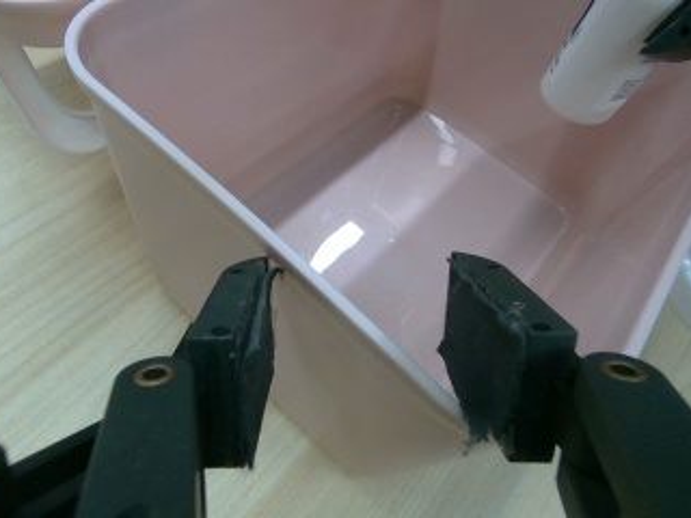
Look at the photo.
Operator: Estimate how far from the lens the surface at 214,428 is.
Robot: Somewhere near 71 mm.
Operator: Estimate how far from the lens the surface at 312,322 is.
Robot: Somewhere near 101 mm.
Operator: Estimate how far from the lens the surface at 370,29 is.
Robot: Somewhere near 257 mm.
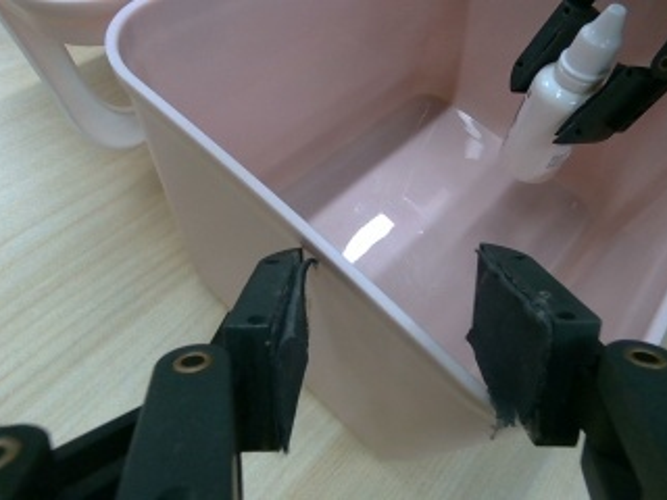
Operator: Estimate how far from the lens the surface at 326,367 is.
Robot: Somewhere near 160 mm.
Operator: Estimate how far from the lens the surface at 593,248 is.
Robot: Somewhere near 245 mm.
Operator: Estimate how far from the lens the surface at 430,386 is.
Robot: Somewhere near 93 mm.
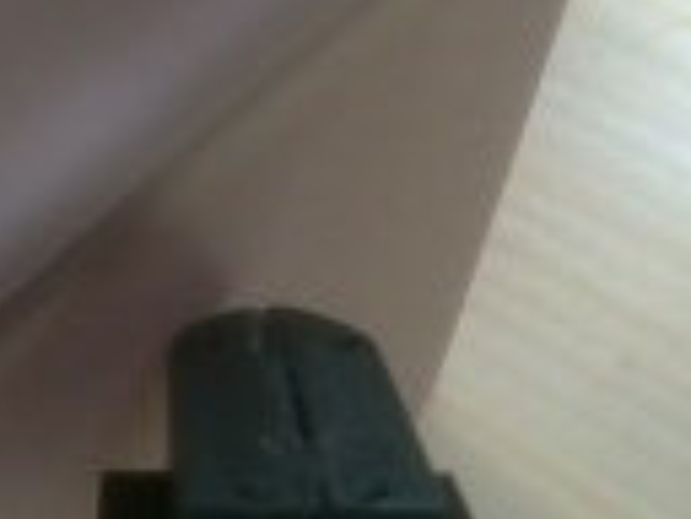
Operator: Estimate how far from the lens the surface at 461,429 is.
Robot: Somewhere near 218 mm.
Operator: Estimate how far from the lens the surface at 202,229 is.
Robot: Somewhere near 98 mm.
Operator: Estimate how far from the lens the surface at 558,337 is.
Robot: Somewhere near 233 mm.
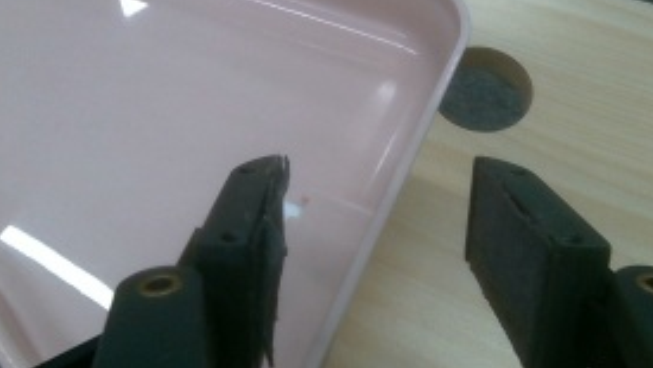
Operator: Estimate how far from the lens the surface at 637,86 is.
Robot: Somewhere near 249 mm.
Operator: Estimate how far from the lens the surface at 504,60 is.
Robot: Somewhere near 263 mm.
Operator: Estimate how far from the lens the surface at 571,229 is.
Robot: Somewhere near 75 mm.
